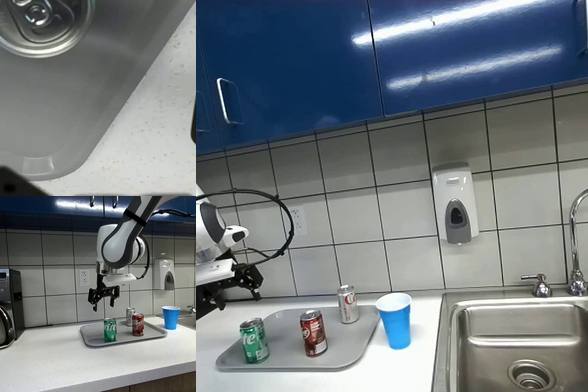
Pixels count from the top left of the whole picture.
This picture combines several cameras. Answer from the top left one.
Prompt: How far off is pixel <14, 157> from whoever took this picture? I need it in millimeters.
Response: 395

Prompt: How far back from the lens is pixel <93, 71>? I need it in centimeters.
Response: 33.6

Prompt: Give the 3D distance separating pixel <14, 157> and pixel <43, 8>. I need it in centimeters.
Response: 25.1

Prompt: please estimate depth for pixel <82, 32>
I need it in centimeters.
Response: 18.3

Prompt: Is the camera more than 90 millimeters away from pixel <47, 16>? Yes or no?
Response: yes

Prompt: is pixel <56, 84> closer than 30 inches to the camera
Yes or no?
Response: yes

